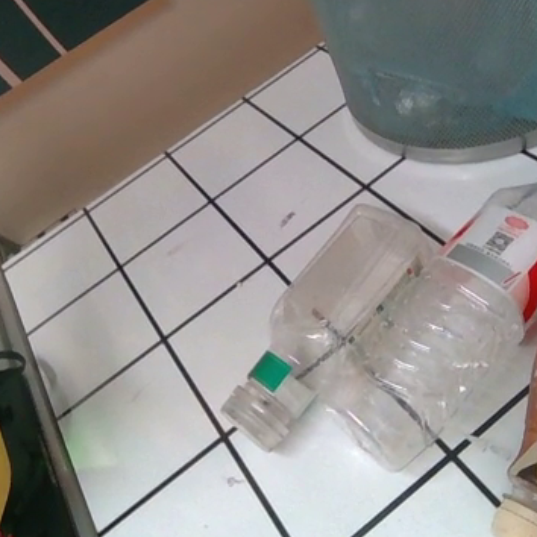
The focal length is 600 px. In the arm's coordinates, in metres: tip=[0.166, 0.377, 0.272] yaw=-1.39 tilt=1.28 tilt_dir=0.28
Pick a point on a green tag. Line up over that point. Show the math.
Green tag: pixel (272, 370)
Where the gripper would land: below the image
Offset right in the image ≈ -0.068 m
Offset up in the image ≈ 0.153 m
Image right, in the arm's axes = (cos(yaw), sin(yaw)) = (cos(-1.39), sin(-1.39)) = (0.180, -0.984)
Image up, in the arm's axes = (-sin(yaw), cos(yaw)) = (0.984, 0.180)
Move = offset right × image right + offset up × image up = -0.068 × (0.180, -0.984) + 0.153 × (0.984, 0.180) = (0.138, 0.094) m
New position = tip + move = (0.166, 0.377) + (0.138, 0.094) = (0.304, 0.471) m
Distance to move = √(0.138² + 0.094²) = 0.167 m
Lined up before the move (within 0.02 m)? 0.167 ≥ 0.02, so no
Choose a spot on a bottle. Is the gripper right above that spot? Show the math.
Bottle: pixel (375, 251)
Where the gripper would land: below the image
Offset right in the image ≈ 0.007 m
Offset up in the image ≈ 0.207 m
Image right, in the arm's axes = (cos(yaw), sin(yaw)) = (cos(-1.39), sin(-1.39)) = (0.180, -0.984)
Image up, in the arm's axes = (-sin(yaw), cos(yaw)) = (0.984, 0.180)
Move = offset right × image right + offset up × image up = 0.007 × (0.180, -0.984) + 0.207 × (0.984, 0.180) = (0.205, 0.030) m
New position = tip + move = (0.166, 0.377) + (0.205, 0.030) = (0.371, 0.407) m
Distance to move = √(0.205² + 0.030²) = 0.207 m
Lined up (within 0.02 m)? 0.207 ≥ 0.02, so no
